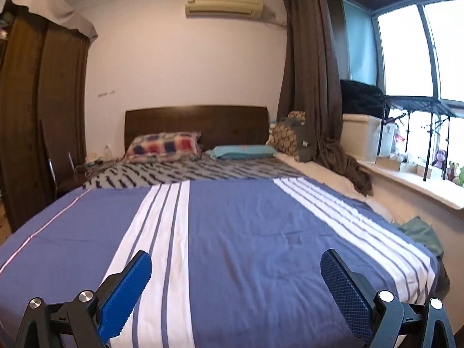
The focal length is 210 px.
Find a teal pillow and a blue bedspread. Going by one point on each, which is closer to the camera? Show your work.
Teal pillow: at (243, 151), depth ≈ 173.2 cm
Blue bedspread: at (262, 236), depth ≈ 57.2 cm
Depths: 57.2 < 173.2
Closer: blue bedspread
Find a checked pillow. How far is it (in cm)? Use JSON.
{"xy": [165, 146], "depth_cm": 164.5}
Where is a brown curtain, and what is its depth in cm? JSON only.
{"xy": [313, 73], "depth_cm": 138.8}
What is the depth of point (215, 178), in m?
1.174
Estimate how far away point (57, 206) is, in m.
0.710
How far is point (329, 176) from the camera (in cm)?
123.8
